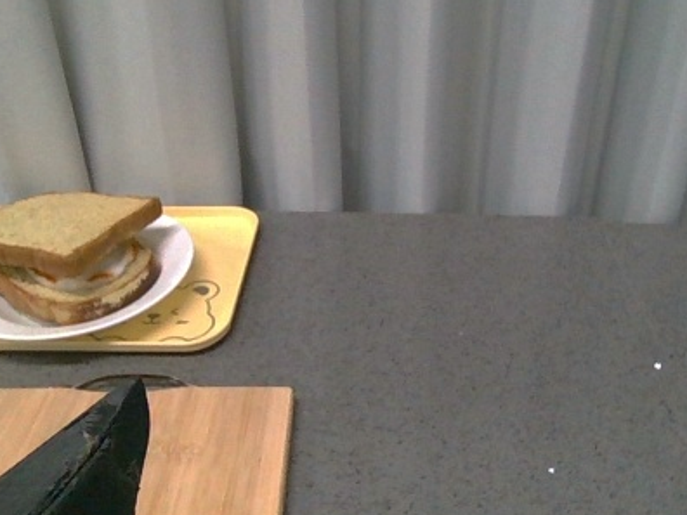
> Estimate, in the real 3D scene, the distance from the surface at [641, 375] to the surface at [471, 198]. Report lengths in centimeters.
31.9 cm
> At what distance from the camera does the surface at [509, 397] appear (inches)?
19.7 in
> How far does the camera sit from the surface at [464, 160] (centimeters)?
75.7 cm
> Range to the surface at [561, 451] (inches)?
17.9 in
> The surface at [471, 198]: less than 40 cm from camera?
no
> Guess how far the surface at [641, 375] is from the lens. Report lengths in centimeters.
51.7 cm
